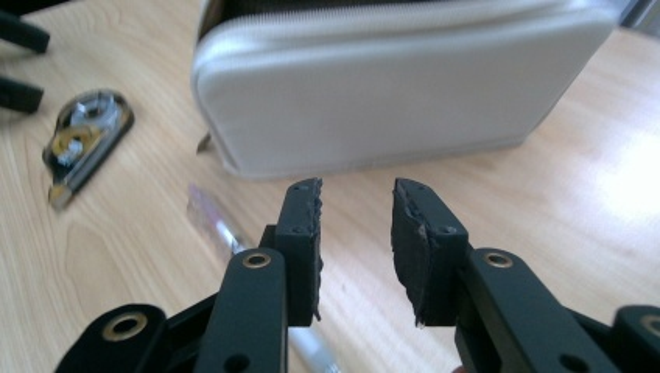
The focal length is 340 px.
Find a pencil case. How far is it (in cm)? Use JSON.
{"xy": [389, 86], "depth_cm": 16.2}
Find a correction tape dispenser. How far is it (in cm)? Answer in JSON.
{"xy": [83, 140], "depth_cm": 22.9}
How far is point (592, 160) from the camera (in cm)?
22.4
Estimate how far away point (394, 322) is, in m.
0.17
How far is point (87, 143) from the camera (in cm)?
22.7
